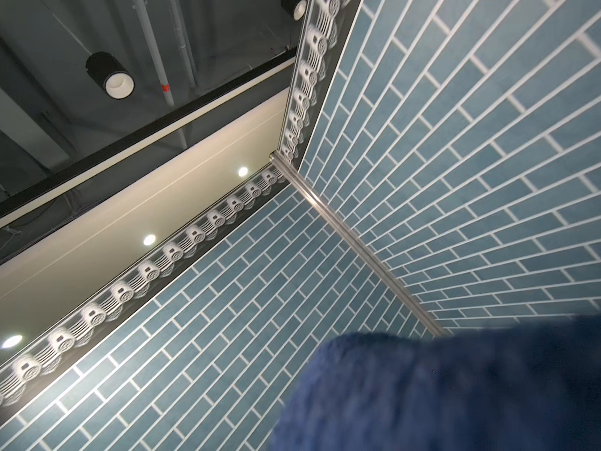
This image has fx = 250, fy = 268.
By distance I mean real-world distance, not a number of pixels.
How far does the spot at [435, 28] sit from the spot at [431, 123]? Answer: ~14.5 cm
Please determine how far apart the spot at [511, 45] and the spot at [127, 308] are. Answer: ~95.6 cm
What's the range from the camera to the spot at [400, 120]? Answer: ~52.3 cm
Depth-wise, which is further back, the spot at [467, 251] or the spot at [435, 28]? Answer: the spot at [467, 251]
